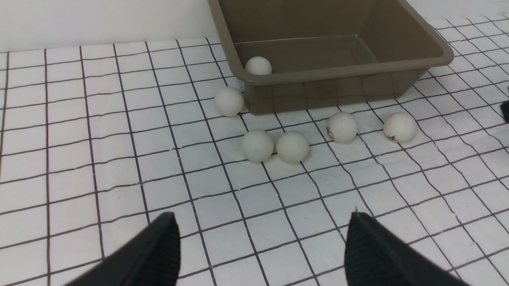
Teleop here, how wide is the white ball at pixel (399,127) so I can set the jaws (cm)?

About 4.4 cm.

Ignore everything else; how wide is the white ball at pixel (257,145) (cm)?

The white ball at pixel (257,145): about 3.9 cm.

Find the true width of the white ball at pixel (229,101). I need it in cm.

About 3.9 cm across.

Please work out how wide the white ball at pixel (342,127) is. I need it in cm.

The white ball at pixel (342,127): about 3.9 cm.

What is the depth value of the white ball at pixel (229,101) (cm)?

46.8 cm.

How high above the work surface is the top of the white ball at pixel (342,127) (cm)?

It reaches 3.6 cm.

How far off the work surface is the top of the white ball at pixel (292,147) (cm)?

It reaches 3.3 cm.

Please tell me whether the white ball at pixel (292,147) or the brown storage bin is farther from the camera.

That would be the brown storage bin.

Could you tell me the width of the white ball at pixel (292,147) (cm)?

Just about 4.0 cm.

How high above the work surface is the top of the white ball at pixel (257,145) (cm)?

It reaches 3.3 cm.

